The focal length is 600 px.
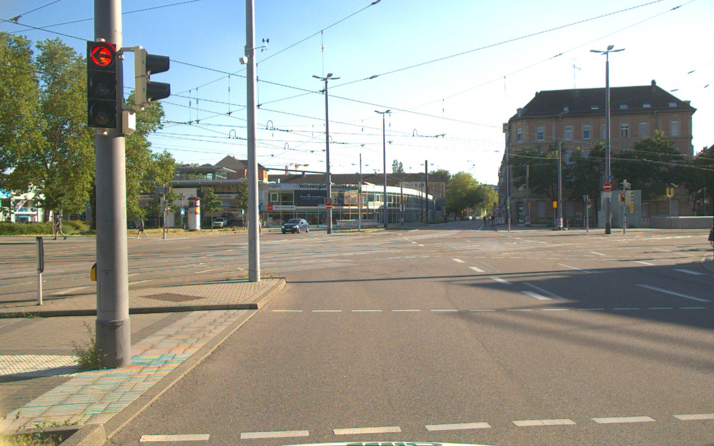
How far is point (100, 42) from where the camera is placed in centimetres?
579

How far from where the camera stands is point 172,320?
911 cm

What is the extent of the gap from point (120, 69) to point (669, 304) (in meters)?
10.4

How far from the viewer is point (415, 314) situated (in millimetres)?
10045

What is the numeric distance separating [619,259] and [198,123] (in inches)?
694

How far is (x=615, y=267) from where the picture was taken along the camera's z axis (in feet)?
63.9

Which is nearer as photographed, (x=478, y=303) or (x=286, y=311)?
(x=286, y=311)

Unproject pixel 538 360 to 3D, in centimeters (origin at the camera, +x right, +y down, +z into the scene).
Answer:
(198, 152, 675)

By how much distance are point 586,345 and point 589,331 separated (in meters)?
1.20

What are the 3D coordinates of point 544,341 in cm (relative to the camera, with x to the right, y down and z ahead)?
(237, 152, 782)

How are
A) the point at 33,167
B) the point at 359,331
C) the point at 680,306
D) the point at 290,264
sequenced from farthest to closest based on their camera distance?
the point at 33,167
the point at 290,264
the point at 680,306
the point at 359,331

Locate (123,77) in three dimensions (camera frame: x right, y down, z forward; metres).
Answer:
(-2.48, -1.40, 6.23)

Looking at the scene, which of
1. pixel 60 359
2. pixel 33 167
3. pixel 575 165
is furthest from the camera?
pixel 575 165

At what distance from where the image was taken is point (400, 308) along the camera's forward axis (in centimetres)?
1071

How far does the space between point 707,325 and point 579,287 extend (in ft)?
16.7

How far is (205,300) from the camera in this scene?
10.5m

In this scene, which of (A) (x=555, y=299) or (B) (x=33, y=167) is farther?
(B) (x=33, y=167)

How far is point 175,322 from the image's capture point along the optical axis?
8.98m

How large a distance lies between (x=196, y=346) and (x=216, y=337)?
1.64 feet

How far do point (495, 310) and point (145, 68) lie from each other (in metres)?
7.05

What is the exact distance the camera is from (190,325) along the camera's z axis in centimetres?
858

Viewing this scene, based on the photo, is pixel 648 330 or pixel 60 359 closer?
pixel 60 359

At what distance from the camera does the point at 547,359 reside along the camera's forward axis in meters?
6.77
